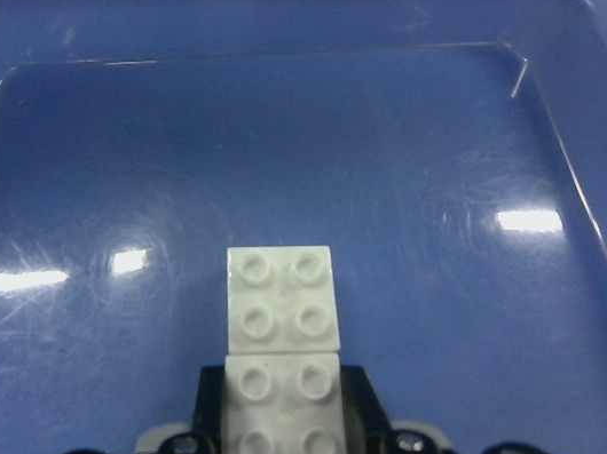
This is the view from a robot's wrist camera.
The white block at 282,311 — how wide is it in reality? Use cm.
3.1

